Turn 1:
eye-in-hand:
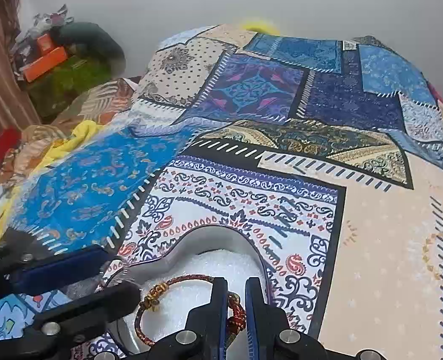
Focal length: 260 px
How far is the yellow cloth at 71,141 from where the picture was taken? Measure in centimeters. 56.4 cm
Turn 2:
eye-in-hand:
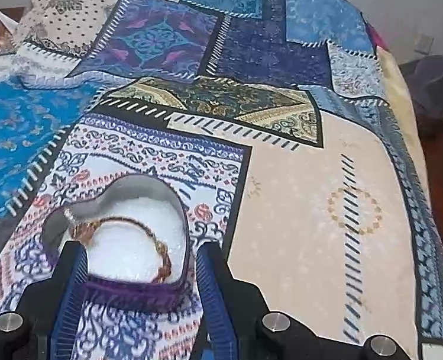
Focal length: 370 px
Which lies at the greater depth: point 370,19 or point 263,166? Point 370,19
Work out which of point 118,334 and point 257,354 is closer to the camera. Point 257,354
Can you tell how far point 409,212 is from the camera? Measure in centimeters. 32.7 cm
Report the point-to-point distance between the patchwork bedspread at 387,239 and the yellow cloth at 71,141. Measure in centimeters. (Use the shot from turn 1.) 65.2 cm
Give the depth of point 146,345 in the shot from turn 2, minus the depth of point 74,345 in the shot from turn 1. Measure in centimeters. 12.7 cm
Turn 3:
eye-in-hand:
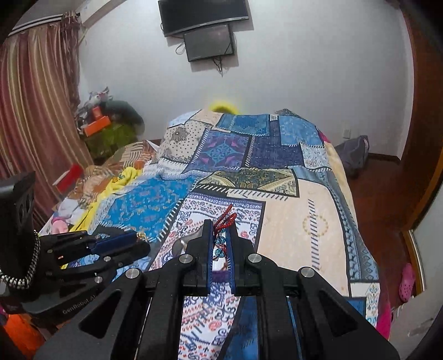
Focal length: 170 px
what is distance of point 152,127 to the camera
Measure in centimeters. 173.8 cm
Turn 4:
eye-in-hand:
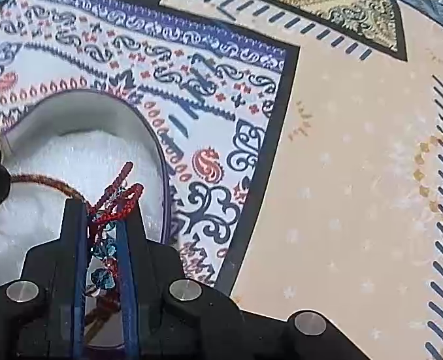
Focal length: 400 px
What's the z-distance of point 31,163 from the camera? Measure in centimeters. 14.2 cm
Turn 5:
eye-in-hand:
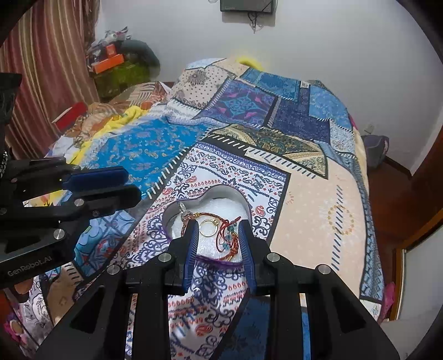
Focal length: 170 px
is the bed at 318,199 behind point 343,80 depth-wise No
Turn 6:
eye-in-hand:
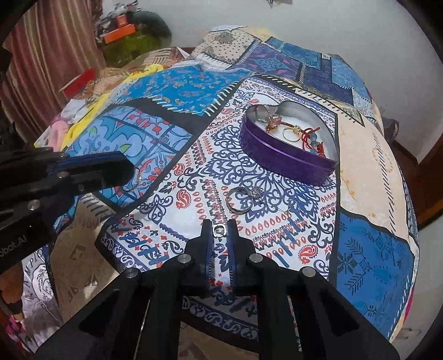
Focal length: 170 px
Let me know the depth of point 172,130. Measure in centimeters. 18.8 cm
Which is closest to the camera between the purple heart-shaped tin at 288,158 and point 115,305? Point 115,305
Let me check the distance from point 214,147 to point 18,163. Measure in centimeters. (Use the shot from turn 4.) 8.7 cm
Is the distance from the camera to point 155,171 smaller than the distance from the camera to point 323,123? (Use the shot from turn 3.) Yes
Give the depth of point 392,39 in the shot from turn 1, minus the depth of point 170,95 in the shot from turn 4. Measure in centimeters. 80.2 cm
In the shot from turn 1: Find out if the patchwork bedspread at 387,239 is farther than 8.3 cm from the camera Yes
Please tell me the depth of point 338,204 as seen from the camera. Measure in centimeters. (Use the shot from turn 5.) 23.2 cm
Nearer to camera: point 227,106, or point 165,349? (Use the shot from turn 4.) Point 165,349
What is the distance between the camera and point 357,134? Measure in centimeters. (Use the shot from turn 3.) 121.6 cm
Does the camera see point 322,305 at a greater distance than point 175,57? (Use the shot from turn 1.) No
